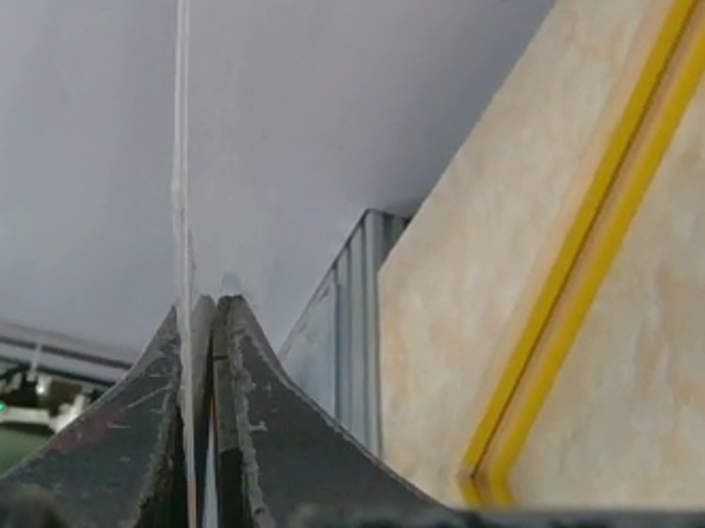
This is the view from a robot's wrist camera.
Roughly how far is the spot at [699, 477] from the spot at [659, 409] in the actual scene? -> 3.1 centimeters.
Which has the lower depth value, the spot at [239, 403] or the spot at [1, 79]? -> The spot at [239, 403].
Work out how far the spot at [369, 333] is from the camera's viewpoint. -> 64.6 centimeters.
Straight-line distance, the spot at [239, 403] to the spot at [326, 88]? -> 52.5 centimeters.
